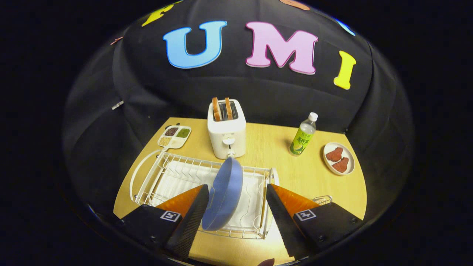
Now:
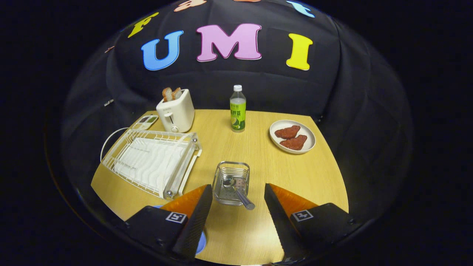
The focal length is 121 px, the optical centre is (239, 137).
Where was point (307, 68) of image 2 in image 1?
[348, 87]
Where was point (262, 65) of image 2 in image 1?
[313, 80]
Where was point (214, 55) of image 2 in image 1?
[268, 61]
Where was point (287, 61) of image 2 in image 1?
[335, 79]
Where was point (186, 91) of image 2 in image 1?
[236, 103]
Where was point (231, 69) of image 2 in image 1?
[282, 81]
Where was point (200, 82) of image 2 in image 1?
[243, 90]
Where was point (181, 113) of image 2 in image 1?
[242, 138]
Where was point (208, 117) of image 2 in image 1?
[259, 134]
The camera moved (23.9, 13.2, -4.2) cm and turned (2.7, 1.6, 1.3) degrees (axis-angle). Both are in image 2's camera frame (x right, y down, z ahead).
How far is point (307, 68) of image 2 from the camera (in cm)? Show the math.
Match in image 1: (348, 87)
Lens distortion: too large to triangulate
Depth by eye ≈ 52.7 cm
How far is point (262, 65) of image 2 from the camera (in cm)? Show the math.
Match in image 1: (313, 80)
Lens distortion: too large to triangulate
Depth by eye ≈ 54.4 cm
